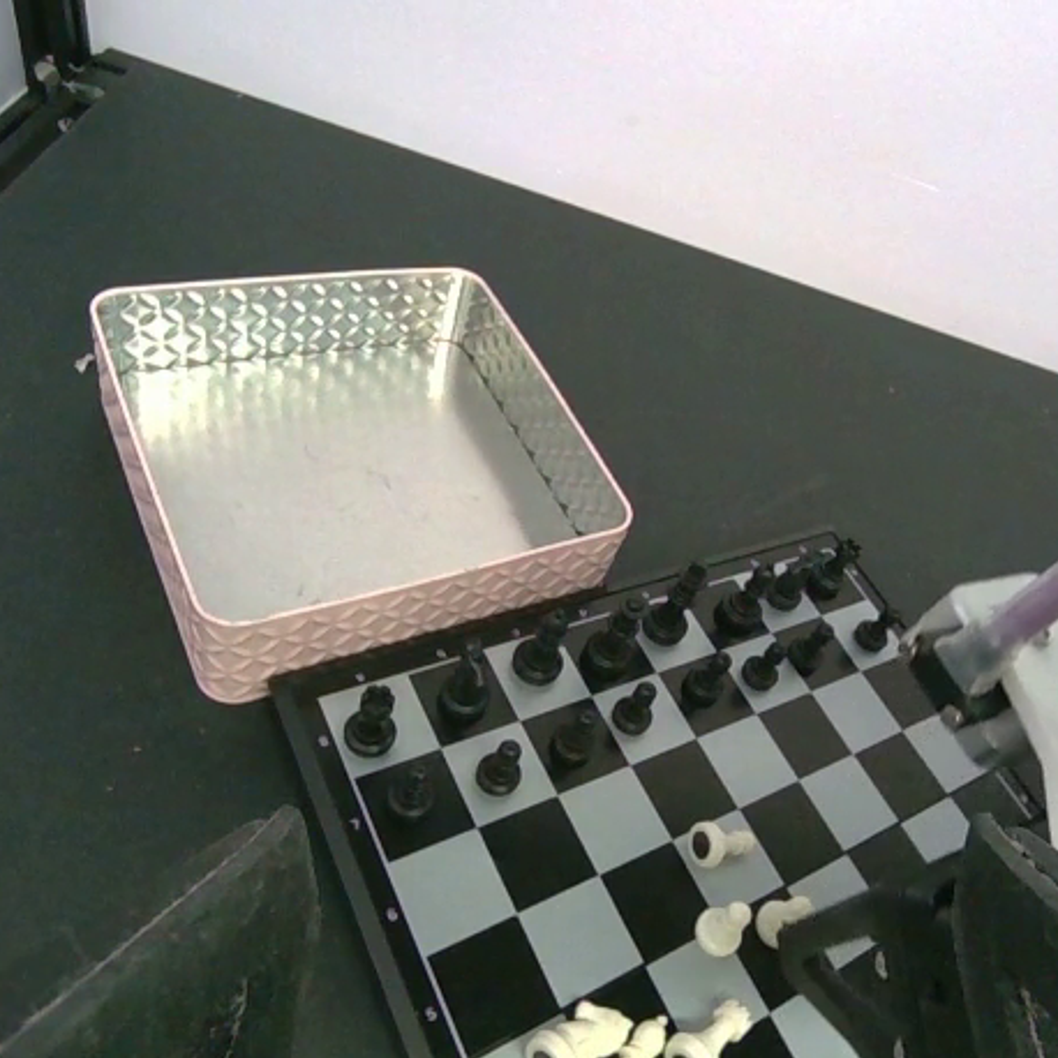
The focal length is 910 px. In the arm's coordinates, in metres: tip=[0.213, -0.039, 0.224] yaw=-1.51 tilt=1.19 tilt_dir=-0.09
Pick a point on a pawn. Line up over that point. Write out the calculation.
Pawn: at (694, 1052)
Where the gripper would land: below the image
Error right in the image ≈ 0.084 m
Error up in the image ≈ 0.027 m
Image right, in the arm's axes = (cos(yaw), sin(yaw)) = (cos(-1.51), sin(-1.51)) = (0.061, -0.998)
Image up, in the arm's axes = (-sin(yaw), cos(yaw)) = (0.998, 0.061)
Move = error right · image right + error up · image up = 0.084 · (0.061, -0.998) + 0.027 · (0.998, 0.061) = (0.032, -0.082) m
Goal = tip + move = (0.213, -0.039) + (0.032, -0.082) = (0.245, -0.121) m
Distance to move = √(0.032² + (-0.082)²) = 0.088 m
Lined up to begin with (within 0.02 m)? 0.088 ≥ 0.02, so no
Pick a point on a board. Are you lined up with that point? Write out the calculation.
Board: at (525, 902)
Where the gripper would land: below the image
Error right in the image ≈ 0.033 m
Error up in the image ≈ 0.071 m
Image right, in the arm's axes = (cos(yaw), sin(yaw)) = (cos(-1.51), sin(-1.51)) = (0.061, -0.998)
Image up, in the arm's axes = (-sin(yaw), cos(yaw)) = (0.998, 0.061)
Move = error right · image right + error up · image up = 0.033 · (0.061, -0.998) + 0.071 · (0.998, 0.061) = (0.073, -0.029) m
Goal = tip + move = (0.213, -0.039) + (0.073, -0.029) = (0.286, -0.068) m
Distance to move = √(0.073² + (-0.029)²) = 0.079 m
Lined up (within 0.02 m)? 0.079 ≥ 0.02, so no
